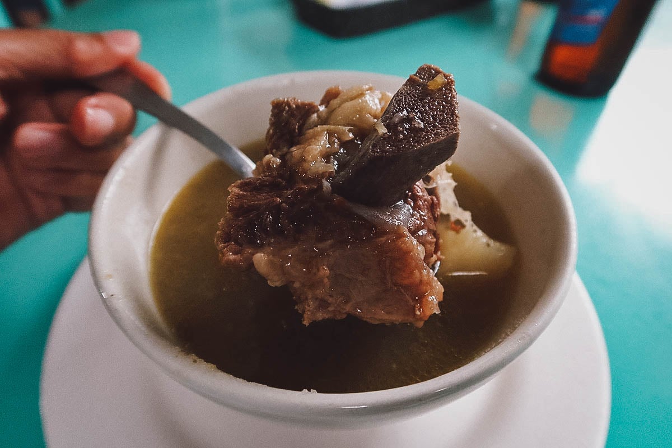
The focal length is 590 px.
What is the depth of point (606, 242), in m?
0.24
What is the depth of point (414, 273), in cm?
14.7
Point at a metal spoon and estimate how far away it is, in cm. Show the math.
Position in the image: (167, 115)
Edges: (51, 83), (439, 263)
Size in the image = sqrt((439 - 51)^2 + (263 - 83)^2) = 428 px
True size ≈ 15.1 cm
Distance = focal length * true size / size in the image = 590 * 15.1 / 428 = 20.8 cm
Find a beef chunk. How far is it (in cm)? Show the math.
Position in the image: (337, 225)
Edges: (297, 307), (424, 66)
Size in the image = sqrt((424 - 297)^2 + (307 - 66)^2) = 272 px
True size ≈ 7.0 cm
Distance = focal length * true size / size in the image = 590 * 7.0 / 272 = 15.2 cm
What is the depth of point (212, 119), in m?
0.21
